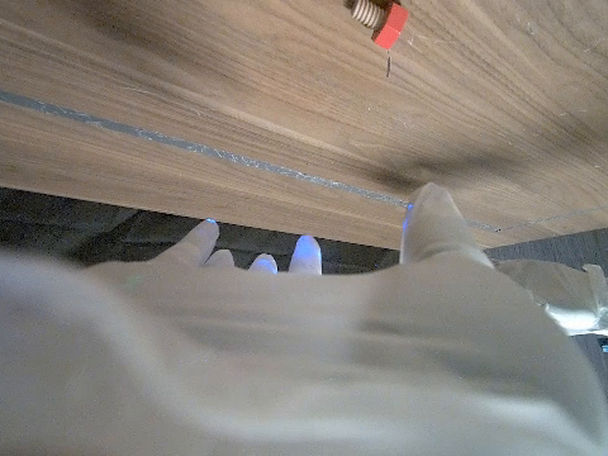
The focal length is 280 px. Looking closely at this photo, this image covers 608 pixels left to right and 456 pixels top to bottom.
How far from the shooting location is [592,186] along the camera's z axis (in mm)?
536

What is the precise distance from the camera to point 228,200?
50.1 centimetres

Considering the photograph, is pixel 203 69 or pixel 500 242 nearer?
pixel 203 69

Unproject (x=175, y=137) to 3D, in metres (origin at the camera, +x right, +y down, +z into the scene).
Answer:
(-0.151, -0.097, 0.316)

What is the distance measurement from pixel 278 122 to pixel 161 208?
1.077 ft

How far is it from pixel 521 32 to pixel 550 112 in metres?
0.14

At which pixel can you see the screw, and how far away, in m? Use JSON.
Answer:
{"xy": [375, 17], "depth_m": 0.198}

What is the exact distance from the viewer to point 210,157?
14.30 inches

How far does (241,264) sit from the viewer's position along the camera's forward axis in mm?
625

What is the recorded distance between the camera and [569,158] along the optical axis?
1.430ft

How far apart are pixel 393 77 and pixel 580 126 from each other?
0.832ft

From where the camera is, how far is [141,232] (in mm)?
510

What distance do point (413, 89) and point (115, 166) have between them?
1.228ft

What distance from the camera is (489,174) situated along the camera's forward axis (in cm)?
46.7

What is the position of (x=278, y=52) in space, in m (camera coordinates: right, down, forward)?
(-0.022, -0.129, 0.229)

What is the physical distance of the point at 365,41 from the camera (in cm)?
22.8

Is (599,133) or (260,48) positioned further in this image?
(599,133)

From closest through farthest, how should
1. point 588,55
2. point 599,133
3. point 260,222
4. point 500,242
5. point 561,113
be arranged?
point 588,55 → point 561,113 → point 599,133 → point 260,222 → point 500,242
